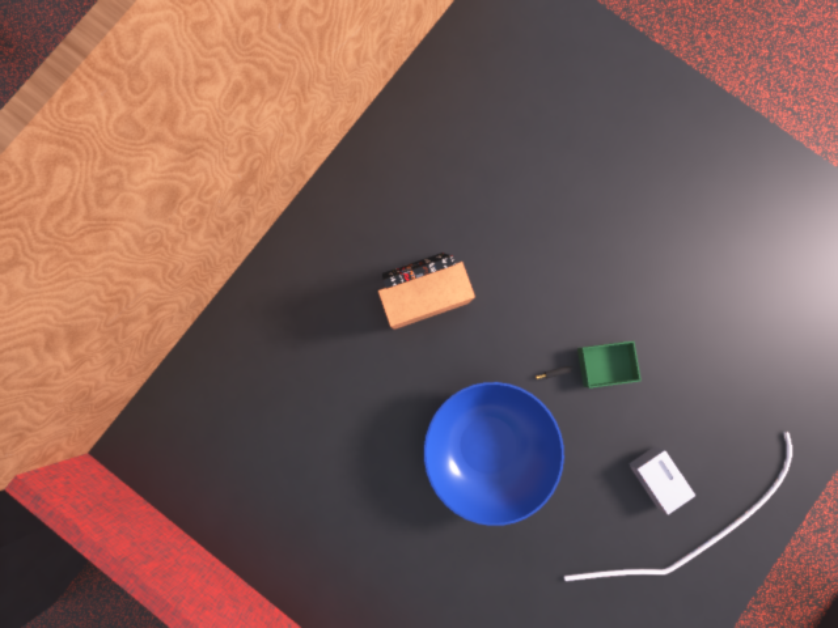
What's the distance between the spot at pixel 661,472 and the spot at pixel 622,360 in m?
0.158 m.
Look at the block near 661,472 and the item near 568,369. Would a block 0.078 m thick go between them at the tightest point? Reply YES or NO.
YES.
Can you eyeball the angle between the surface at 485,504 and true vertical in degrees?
40 deg.
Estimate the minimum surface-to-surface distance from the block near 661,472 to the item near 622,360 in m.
0.097 m.
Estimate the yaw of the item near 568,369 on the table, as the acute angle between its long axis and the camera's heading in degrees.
74 deg.
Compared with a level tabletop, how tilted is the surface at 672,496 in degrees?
0 deg.
